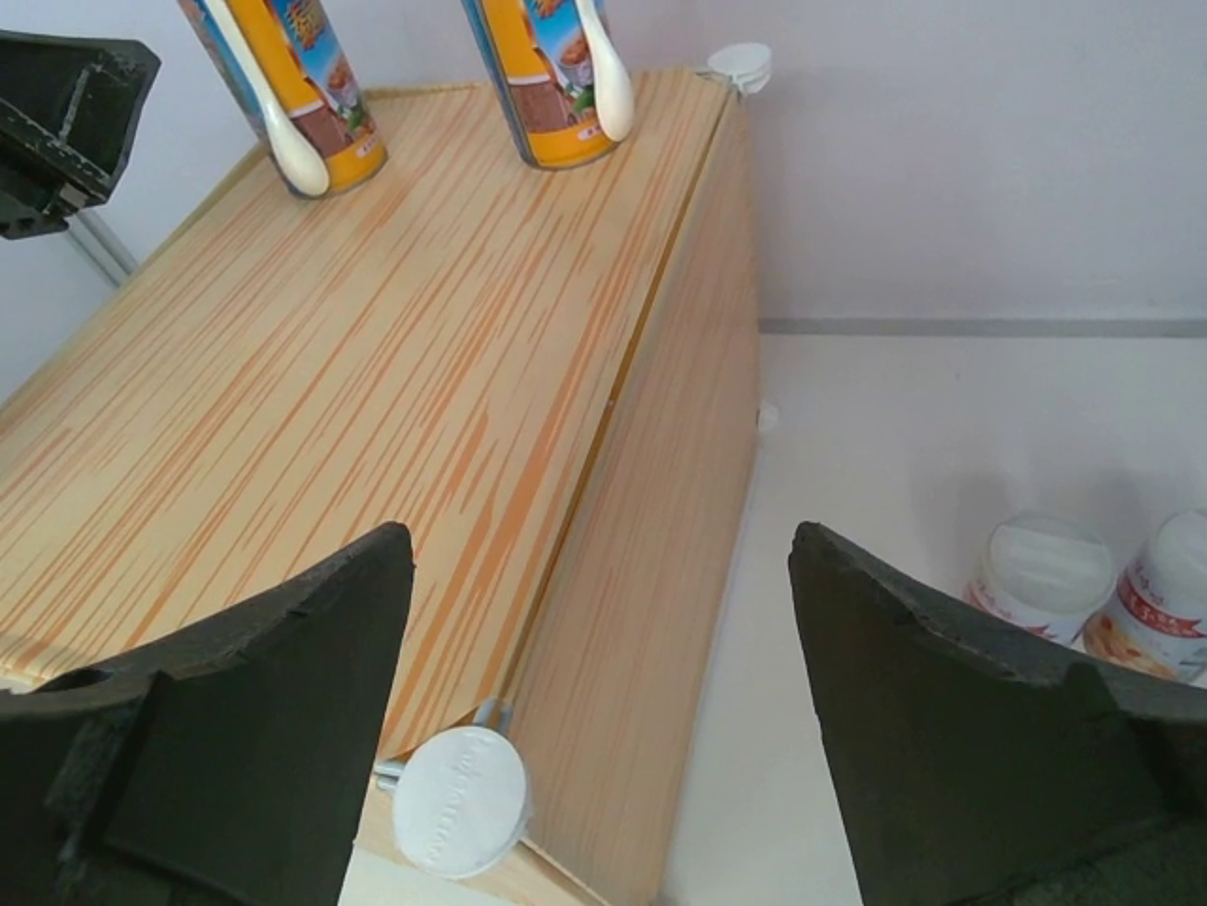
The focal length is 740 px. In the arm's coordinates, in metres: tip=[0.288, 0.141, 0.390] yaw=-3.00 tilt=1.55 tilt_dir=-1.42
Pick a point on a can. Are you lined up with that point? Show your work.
Can: at (530, 38)
Where the gripper would land, going straight down: (722, 854)
Error right in the picture ≈ -0.038 m
Error up in the picture ≈ 0.282 m
Picture right, in the arm's axes = (cos(yaw), sin(yaw)) = (cos(-3.00), sin(-3.00)) = (-0.990, -0.141)
Picture up, in the arm's axes = (-sin(yaw), cos(yaw)) = (0.141, -0.990)
Move = error right · picture right + error up · picture up = -0.038 · (-0.990, -0.141) + 0.282 · (0.141, -0.990) = (0.077, -0.274) m
New position = tip + move = (0.288, 0.141) + (0.077, -0.274) = (0.365, -0.133) m
Length of the move = √(0.077² + (-0.274)²) = 0.285 m
Lined up (within 0.02 m)? 0.285 ≥ 0.02, so no
